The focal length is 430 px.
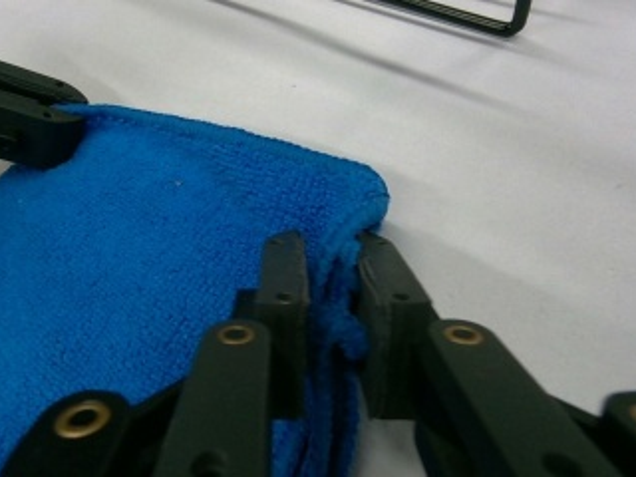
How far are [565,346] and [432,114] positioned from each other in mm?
75

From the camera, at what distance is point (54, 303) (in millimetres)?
109

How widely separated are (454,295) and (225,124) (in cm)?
9.8

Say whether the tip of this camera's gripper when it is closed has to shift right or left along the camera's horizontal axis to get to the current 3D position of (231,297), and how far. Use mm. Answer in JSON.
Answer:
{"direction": "left", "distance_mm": 20}

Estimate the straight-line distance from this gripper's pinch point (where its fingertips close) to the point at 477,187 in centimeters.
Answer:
4.9

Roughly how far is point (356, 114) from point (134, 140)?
75 millimetres

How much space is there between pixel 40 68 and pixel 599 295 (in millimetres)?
242

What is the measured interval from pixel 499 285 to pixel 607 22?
93mm

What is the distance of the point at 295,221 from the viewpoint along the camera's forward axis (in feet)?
0.335

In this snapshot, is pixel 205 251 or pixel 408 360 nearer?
pixel 408 360

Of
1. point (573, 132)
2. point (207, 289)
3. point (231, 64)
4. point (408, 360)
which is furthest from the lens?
point (231, 64)

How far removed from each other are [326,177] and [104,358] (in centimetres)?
6.6

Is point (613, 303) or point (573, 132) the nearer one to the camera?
point (613, 303)

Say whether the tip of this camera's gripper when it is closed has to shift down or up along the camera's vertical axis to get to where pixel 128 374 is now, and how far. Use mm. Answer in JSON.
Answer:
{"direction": "down", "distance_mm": 24}

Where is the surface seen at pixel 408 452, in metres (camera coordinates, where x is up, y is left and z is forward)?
(-0.047, -0.020, 0.096)

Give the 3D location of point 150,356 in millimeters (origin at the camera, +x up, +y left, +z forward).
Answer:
(-26, 37, 93)

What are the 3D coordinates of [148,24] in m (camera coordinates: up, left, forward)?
(0.099, 0.079, 0.194)

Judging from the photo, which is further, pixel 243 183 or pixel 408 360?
pixel 243 183

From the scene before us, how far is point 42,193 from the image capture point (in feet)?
0.456

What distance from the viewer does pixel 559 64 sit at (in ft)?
0.440

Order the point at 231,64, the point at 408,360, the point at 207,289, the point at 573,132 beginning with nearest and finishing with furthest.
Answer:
the point at 408,360 → the point at 207,289 → the point at 573,132 → the point at 231,64

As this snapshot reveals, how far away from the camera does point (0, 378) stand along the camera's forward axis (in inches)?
3.80

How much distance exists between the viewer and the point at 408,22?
156 mm

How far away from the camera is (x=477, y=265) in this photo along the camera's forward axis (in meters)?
0.113

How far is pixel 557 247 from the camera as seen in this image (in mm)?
111

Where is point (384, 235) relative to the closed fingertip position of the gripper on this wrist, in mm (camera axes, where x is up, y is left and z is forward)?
(7, -17, 5)

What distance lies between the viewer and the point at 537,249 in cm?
11.1
